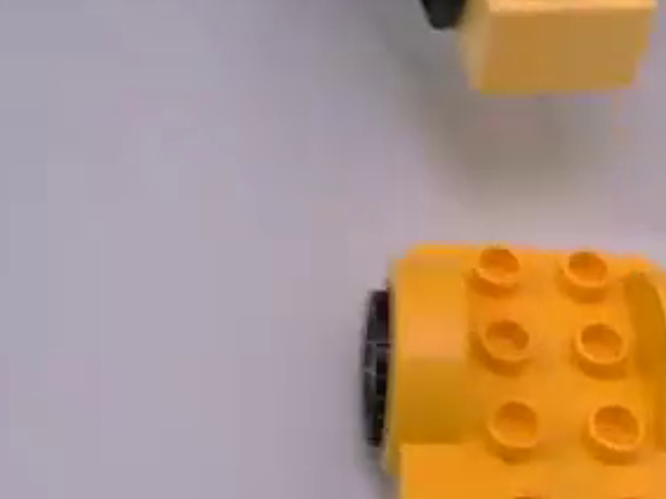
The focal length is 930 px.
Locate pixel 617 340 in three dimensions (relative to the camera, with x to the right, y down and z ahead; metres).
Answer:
(0.049, 0.016, 0.156)

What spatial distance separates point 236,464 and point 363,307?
0.043 m

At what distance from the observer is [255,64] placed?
240 mm

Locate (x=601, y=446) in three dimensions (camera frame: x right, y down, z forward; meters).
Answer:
(0.042, 0.031, 0.140)

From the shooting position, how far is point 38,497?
16.0 centimetres

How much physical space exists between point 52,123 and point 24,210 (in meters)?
0.028

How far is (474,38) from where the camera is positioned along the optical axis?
17.5cm

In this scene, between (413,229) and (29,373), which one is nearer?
(29,373)

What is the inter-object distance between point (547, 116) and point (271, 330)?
0.096 meters

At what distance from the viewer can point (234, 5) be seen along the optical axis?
0.837 ft

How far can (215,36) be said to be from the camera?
0.246 m

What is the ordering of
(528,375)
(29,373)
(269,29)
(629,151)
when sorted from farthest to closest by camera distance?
(269,29) → (629,151) → (29,373) → (528,375)

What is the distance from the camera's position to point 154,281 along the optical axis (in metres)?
0.192

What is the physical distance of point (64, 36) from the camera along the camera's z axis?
242 mm

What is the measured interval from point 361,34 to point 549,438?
0.140 metres

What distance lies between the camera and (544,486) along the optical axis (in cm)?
13.9

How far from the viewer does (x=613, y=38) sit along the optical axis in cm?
17.0

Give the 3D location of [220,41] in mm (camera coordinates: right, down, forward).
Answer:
(-29, -54, 245)

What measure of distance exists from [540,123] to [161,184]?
3.68 inches

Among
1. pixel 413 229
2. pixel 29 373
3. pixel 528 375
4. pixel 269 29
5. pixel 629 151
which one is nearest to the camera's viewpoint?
pixel 528 375

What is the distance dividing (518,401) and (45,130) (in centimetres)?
13.1

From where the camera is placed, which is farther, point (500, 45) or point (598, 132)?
point (598, 132)

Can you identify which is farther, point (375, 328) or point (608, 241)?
point (608, 241)
